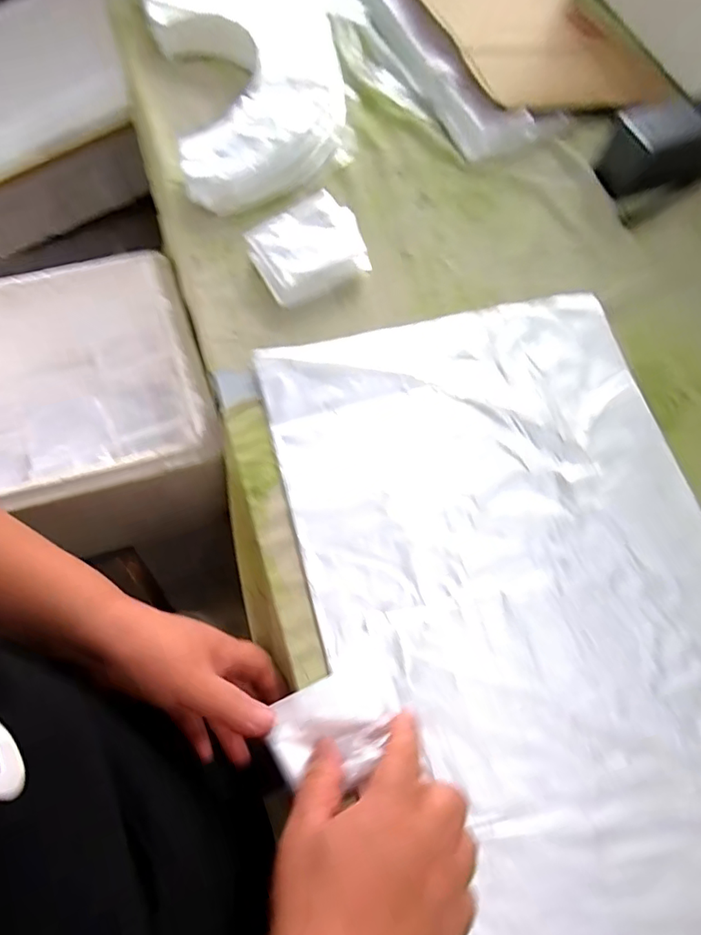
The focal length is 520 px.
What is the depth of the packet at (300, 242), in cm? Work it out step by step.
Opposite edges: (256, 271), (356, 219)
Actual span ≈ 10.3 cm
Apparent span = √((356 - 256)² + (271 - 219)²) = 113 px
Depth = focal length × actual span / apparent span = 520 × 10.3 / 113 = 47.4 cm
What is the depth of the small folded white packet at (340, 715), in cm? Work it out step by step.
Opposite edges: (275, 764), (396, 690)
Actual span ≈ 9.4 cm
Apparent span = √((396 - 275)² + (764 - 690)²) = 142 px
Depth = focal length × actual span / apparent span = 520 × 9.4 / 142 = 34.4 cm
